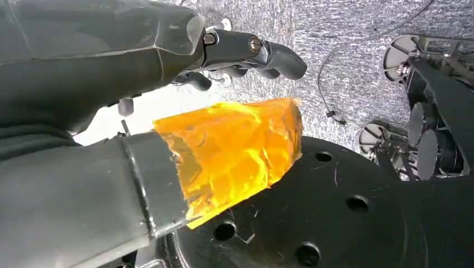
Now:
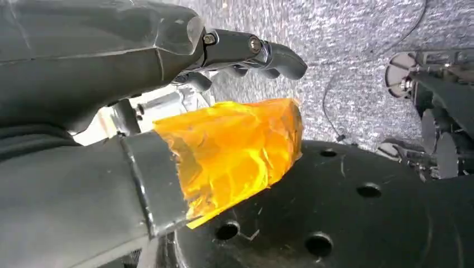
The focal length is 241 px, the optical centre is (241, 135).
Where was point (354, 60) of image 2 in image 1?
[356, 36]
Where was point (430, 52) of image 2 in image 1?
[433, 39]
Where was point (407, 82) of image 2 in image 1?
[404, 67]
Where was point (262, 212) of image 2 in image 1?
[258, 215]
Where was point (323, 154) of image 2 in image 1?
[318, 157]
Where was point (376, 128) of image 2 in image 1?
[366, 108]
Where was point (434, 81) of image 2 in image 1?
[430, 72]
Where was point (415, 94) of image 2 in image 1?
[409, 80]
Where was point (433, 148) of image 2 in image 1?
[416, 141]
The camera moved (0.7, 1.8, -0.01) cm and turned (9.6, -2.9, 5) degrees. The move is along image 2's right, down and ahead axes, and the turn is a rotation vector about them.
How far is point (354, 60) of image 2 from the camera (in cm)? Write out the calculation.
Same point in image 1: (356, 36)
Lens distortion: small
Corrected for the turn = (356, 36) rotated by (-9.6, 2.9, -5) degrees = (357, 69)
Shift in y = 69 − 60 = 9 px, too small to triangulate
Estimated depth ≈ 48.7 cm
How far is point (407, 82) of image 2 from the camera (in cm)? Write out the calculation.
Same point in image 1: (404, 67)
Lens distortion: small
Corrected for the turn = (404, 67) rotated by (-9.6, 2.9, -5) degrees = (411, 93)
Shift in y = 93 − 82 = 11 px
Pixels from centre = 93 − 135 = -42 px
Depth = (focal length × move down − pixels from centre × move ahead) ÷ shift = (241 × 1.8 − (-42) × (-0.01)) ÷ 11 = (433.8 − 0.42) ÷ 11 = 433.38 ÷ 11 = 39.4 cm
